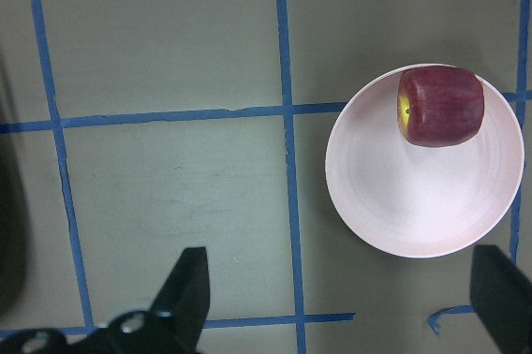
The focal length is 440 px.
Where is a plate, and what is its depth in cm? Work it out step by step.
Position in the image: (419, 202)
Opposite edges: (330, 134), (517, 189)
Size in the image = √((517 − 330)² + (189 − 134)²) = 195 px
Actual size ≈ 19.7 cm
Distance from the camera = focal length × actual size ÷ size in the image = 440 × 19.7 ÷ 195 = 44.5 cm
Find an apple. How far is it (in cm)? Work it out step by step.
Position in the image: (440, 97)
Opposite edges: (397, 106), (483, 106)
Size in the image = 483 − 397 = 86 px
Actual size ≈ 7.6 cm
Distance from the camera = focal length × actual size ÷ size in the image = 440 × 7.6 ÷ 86 = 38.9 cm
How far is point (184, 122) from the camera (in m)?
0.453
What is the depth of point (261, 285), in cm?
48.9
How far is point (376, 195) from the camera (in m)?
0.465
